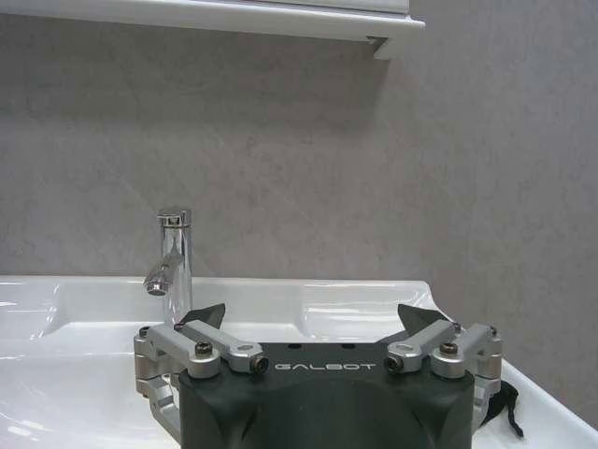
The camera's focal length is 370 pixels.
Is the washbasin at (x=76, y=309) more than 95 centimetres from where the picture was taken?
No.
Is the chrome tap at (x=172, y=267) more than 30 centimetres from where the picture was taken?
Yes.
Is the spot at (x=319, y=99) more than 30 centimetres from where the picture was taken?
Yes.
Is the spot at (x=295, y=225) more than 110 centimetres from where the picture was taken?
No.
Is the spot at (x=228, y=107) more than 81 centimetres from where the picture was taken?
No.
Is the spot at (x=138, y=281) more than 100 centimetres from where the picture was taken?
No.
